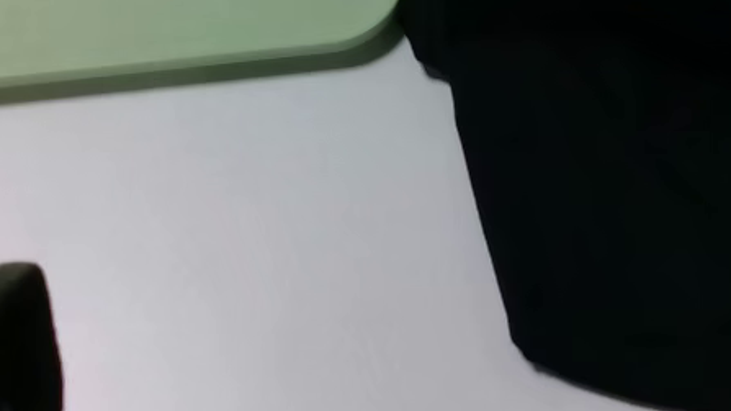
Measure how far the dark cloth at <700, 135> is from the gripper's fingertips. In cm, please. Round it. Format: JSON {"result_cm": 30}
